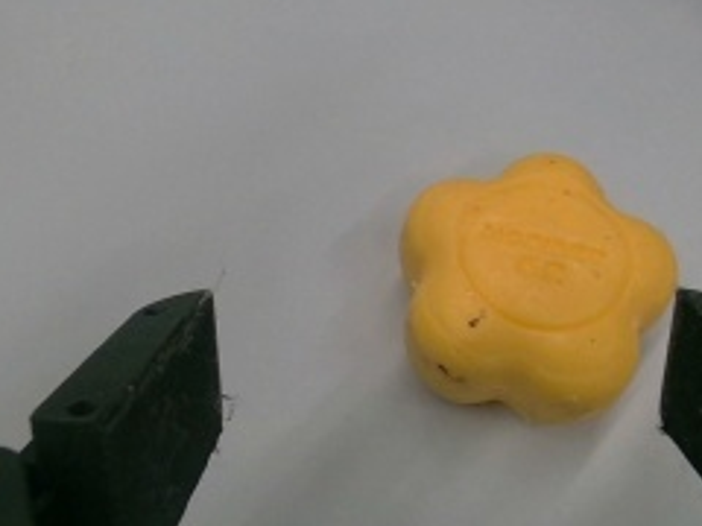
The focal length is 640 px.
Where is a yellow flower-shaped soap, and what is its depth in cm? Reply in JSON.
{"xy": [539, 284], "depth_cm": 13.5}
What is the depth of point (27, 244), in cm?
17.9
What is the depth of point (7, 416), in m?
0.16
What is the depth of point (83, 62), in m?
0.21
